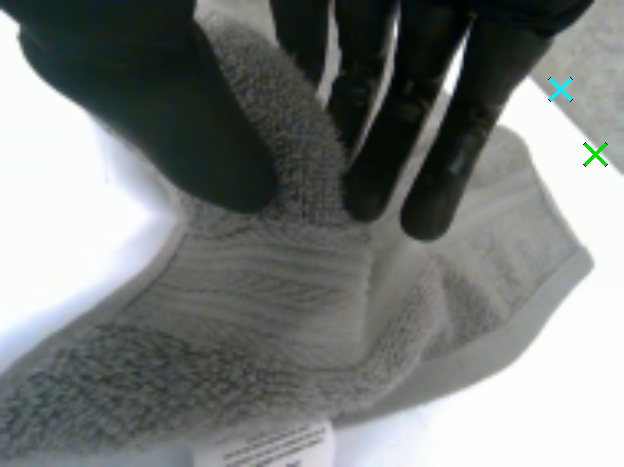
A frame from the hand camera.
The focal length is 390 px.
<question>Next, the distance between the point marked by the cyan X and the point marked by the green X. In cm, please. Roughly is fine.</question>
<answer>about 11 centimetres</answer>
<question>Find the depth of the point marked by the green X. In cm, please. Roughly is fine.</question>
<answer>about 53 centimetres</answer>
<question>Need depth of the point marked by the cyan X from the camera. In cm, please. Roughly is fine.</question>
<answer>about 56 centimetres</answer>
